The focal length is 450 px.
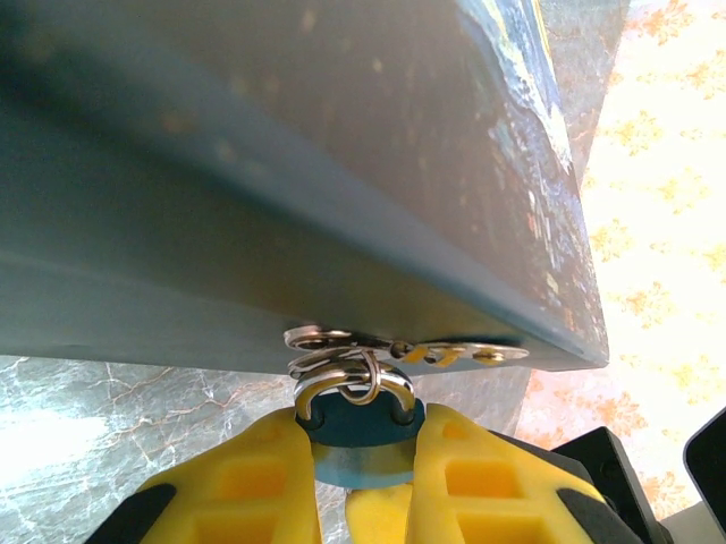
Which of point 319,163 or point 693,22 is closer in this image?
point 319,163

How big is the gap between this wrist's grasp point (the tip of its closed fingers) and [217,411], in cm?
9.8

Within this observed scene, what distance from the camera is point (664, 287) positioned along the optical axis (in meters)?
0.535

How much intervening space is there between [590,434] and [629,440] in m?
0.476

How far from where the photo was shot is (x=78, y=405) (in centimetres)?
13.1

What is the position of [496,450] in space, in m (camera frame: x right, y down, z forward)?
(0.023, 0.030, 0.074)

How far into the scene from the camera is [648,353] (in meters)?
0.537

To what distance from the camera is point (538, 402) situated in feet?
1.973

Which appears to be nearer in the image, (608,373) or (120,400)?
(120,400)

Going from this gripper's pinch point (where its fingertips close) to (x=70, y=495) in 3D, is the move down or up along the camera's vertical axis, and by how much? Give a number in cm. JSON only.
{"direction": "down", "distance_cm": 3.3}

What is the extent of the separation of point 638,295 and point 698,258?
0.245 feet

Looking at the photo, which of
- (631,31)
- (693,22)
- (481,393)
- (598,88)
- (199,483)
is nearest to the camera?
(199,483)

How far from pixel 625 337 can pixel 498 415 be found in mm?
216

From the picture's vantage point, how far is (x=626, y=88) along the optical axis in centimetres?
58.3

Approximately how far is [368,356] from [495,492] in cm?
3.0

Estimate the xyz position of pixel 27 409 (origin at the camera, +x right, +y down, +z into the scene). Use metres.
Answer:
(-0.090, 0.037, 0.120)

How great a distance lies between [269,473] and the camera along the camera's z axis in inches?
2.70

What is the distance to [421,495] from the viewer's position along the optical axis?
6.6 centimetres

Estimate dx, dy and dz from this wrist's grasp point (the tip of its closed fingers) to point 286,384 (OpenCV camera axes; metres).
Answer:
(-0.033, 0.015, 0.105)

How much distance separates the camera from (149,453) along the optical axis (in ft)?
0.500

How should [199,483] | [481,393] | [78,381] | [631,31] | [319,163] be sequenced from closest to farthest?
1. [319,163]
2. [199,483]
3. [78,381]
4. [481,393]
5. [631,31]

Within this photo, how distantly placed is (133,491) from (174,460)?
11.1 cm

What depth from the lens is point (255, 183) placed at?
3.6 centimetres

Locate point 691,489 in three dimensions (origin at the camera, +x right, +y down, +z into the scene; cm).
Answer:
(37.7, 24.4, 50.0)

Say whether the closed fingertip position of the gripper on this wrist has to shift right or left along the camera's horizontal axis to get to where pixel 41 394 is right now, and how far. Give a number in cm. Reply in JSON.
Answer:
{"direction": "left", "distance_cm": 8.8}

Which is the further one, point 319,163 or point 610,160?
point 610,160

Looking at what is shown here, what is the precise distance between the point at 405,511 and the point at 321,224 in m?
0.087
